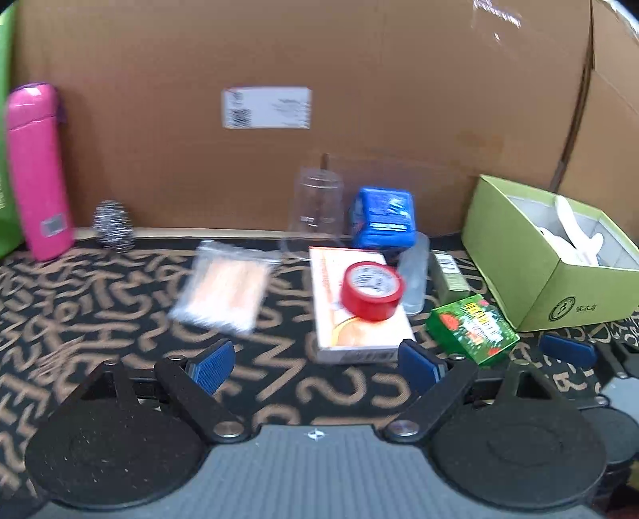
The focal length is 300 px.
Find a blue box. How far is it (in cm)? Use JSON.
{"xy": [382, 215], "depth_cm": 26.7}
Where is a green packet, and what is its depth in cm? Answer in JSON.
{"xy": [469, 327], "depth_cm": 20.6}
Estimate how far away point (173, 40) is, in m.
0.19
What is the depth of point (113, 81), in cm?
20.2
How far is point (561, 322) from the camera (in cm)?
22.3
